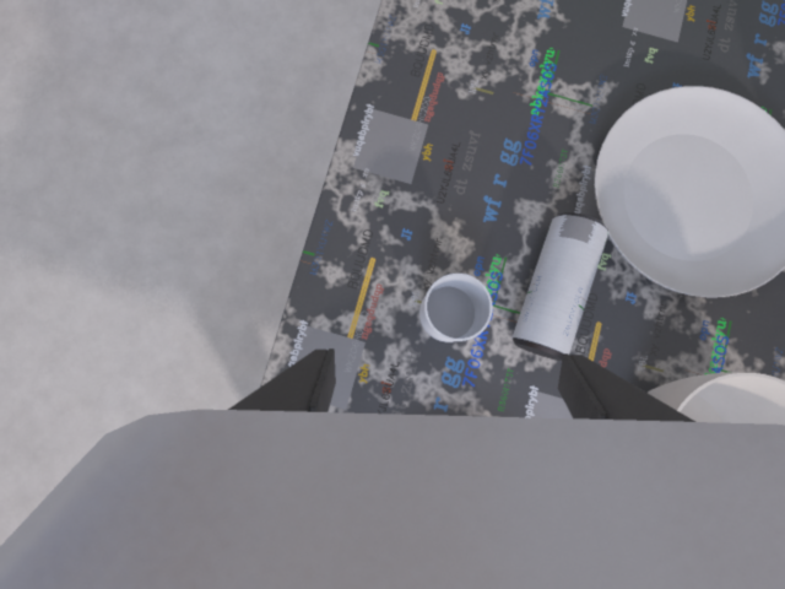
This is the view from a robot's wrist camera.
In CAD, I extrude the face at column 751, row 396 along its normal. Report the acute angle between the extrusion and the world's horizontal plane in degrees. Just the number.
10
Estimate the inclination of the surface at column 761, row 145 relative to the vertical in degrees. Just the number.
65
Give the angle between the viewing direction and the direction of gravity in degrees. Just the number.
7
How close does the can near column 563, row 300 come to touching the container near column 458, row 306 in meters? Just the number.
0.035
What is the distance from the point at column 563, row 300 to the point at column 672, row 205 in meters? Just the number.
0.181
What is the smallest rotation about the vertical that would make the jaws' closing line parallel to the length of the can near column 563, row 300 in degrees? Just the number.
71
